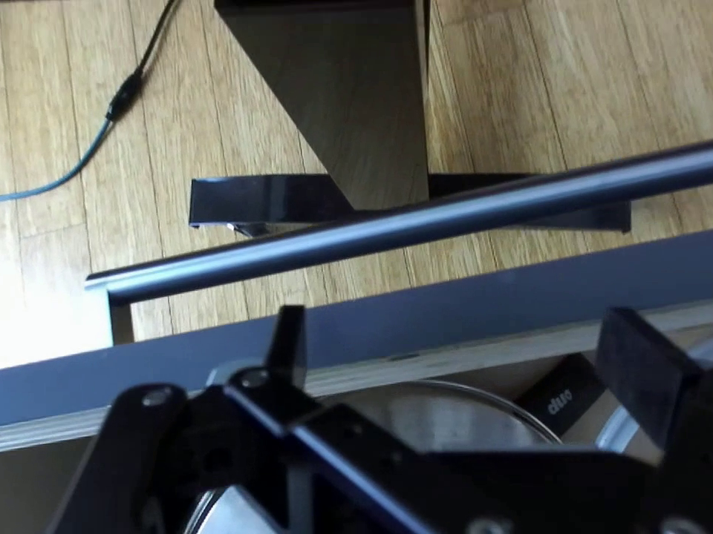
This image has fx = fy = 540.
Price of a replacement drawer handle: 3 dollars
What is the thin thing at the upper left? It is a cable with a dark connector partway along it.
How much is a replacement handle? 3 dollars
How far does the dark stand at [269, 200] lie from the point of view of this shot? 77.4 centimeters
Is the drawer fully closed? No, it's open.
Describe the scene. The camera looks down past black gripper parts into an open drawer holding metal cookware. Beyond the drawer's dark front and its long bar handle is a light wooden floor. A dark stand and a thin cable are on the floor.
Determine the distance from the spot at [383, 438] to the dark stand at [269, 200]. 70.6 centimeters
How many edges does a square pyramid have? Eight edges
